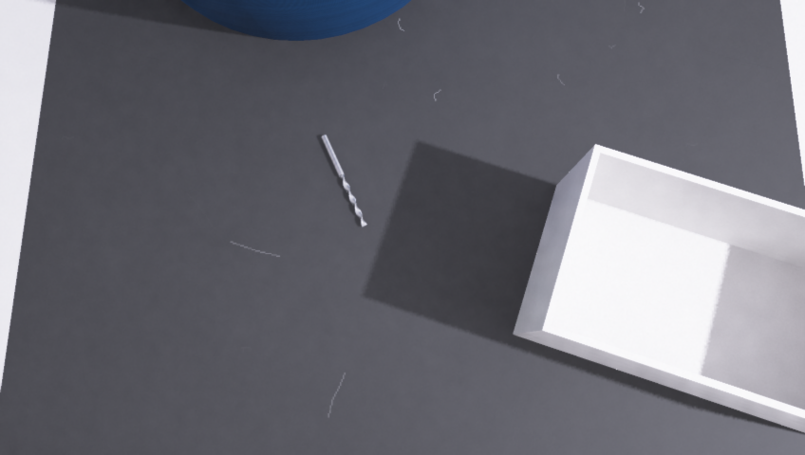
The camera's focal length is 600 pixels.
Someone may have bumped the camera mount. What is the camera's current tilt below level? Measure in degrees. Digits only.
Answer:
78
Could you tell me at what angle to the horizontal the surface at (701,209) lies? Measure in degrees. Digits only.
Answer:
90
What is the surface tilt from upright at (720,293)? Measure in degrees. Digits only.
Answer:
90
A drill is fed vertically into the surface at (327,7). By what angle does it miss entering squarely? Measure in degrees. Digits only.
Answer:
77
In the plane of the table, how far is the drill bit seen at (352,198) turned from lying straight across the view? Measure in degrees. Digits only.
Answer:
65
